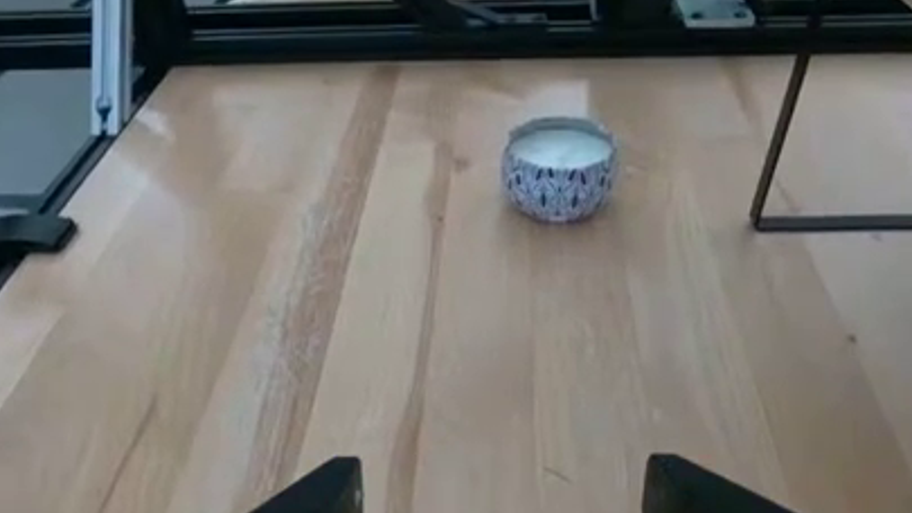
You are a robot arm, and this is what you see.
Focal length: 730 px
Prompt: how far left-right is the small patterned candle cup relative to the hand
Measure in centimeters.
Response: 5.8cm to the right.

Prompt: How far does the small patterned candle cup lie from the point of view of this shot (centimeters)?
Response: 38.4cm from the camera.

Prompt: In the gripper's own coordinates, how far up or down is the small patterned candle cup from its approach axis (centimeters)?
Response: Target offset 2.1cm up.

